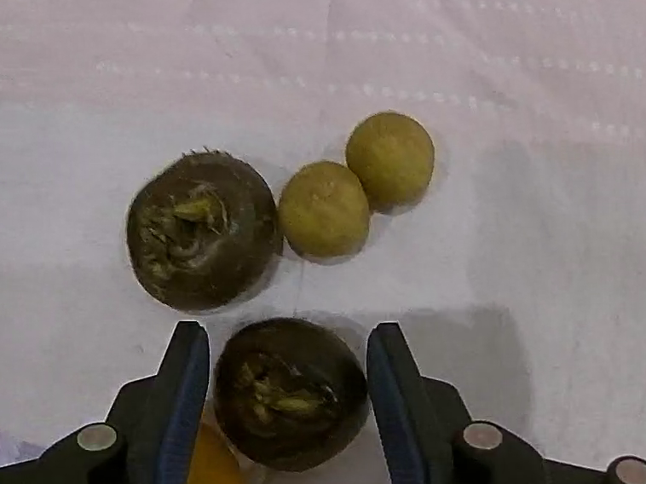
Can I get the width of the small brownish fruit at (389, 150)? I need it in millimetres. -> about 21 millimetres
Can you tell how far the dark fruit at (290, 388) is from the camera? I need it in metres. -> about 0.108 metres
